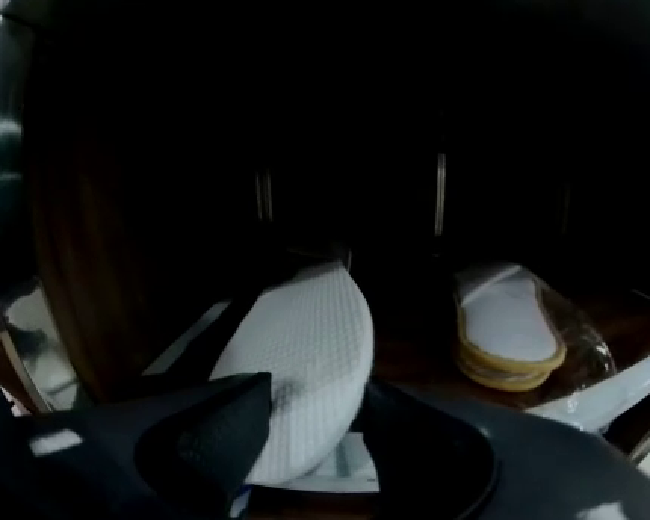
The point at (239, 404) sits 0.068m from the camera.
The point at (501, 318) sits 0.153m from the camera.
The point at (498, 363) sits 0.124m from the camera.
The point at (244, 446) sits 0.066m from the camera.
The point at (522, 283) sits 0.182m from the camera.
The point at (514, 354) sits 0.119m from the camera.
